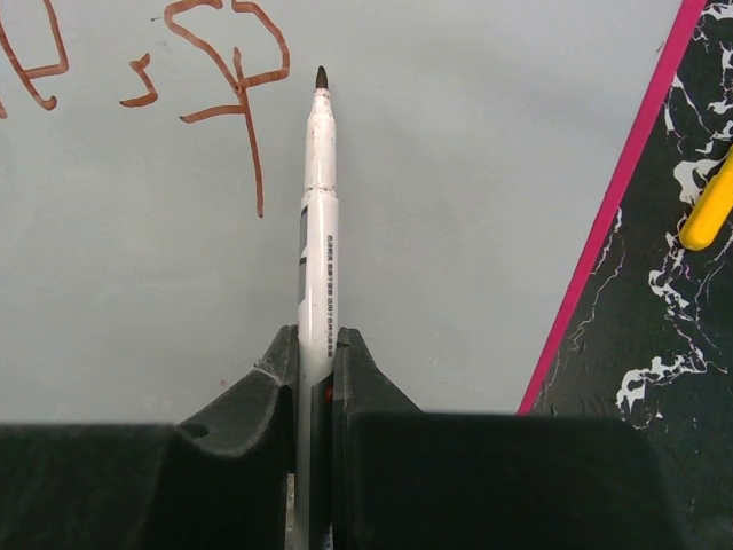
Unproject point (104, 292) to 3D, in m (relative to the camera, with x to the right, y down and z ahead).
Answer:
(-0.109, 0.007, 0.202)

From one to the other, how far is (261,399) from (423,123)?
0.344 ft

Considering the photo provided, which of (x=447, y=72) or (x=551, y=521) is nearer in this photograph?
(x=551, y=521)

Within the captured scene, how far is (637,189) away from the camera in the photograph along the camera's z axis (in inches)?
13.53

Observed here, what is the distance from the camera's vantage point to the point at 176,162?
0.530ft

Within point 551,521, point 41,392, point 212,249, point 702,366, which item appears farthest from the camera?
point 702,366

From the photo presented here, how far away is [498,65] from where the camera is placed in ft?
0.478

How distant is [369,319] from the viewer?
0.710 ft

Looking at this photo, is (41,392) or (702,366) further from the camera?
(702,366)

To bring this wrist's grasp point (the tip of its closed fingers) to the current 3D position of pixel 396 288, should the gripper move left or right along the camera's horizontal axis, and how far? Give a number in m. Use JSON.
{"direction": "right", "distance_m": 0.026}

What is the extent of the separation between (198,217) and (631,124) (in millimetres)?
148

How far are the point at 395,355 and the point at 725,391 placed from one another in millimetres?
233

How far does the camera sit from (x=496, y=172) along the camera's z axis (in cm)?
16.9

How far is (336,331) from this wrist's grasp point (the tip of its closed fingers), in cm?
2.0

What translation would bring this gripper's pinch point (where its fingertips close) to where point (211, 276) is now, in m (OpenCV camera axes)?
(-0.049, -0.018, 0.048)

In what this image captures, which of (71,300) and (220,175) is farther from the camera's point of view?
(71,300)

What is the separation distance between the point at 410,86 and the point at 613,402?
259 millimetres

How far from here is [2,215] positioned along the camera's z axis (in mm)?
174

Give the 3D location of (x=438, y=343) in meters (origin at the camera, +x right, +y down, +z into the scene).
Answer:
(0.033, 0.031, 0.229)

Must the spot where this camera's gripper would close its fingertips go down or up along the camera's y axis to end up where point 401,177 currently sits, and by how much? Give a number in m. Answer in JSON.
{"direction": "up", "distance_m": 0.052}

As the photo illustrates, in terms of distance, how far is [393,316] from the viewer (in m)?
0.216

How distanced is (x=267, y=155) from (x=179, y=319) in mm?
93

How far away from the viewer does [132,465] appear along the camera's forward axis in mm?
31

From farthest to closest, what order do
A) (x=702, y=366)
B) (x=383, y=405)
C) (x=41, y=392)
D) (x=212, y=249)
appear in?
(x=702, y=366) → (x=41, y=392) → (x=212, y=249) → (x=383, y=405)

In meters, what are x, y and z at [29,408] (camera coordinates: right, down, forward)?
(-0.183, 0.072, 0.260)

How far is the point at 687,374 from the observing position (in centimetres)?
32.1

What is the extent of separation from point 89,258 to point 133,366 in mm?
69
